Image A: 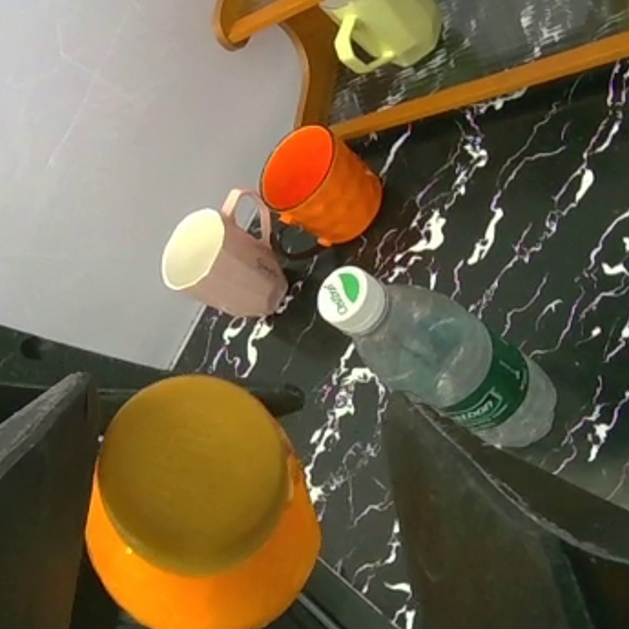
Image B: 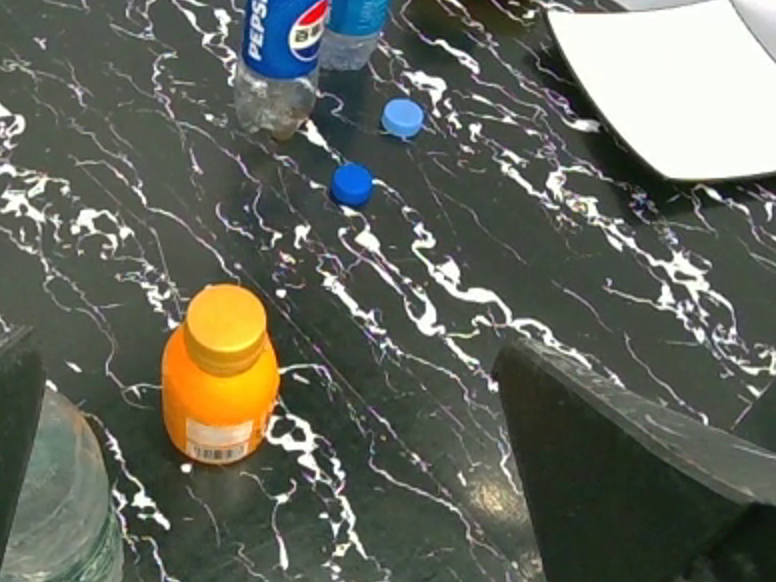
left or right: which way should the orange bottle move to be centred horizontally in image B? right
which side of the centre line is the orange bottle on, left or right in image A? left
